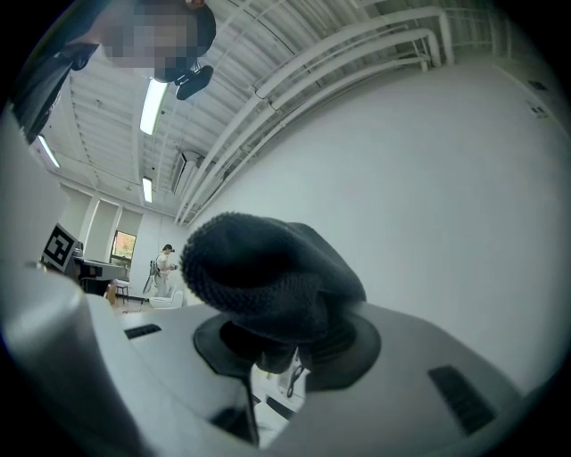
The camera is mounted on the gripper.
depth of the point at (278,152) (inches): 50
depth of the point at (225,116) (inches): 50
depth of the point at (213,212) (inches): 85
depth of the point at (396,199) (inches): 20
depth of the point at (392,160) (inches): 22
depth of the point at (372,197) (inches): 23
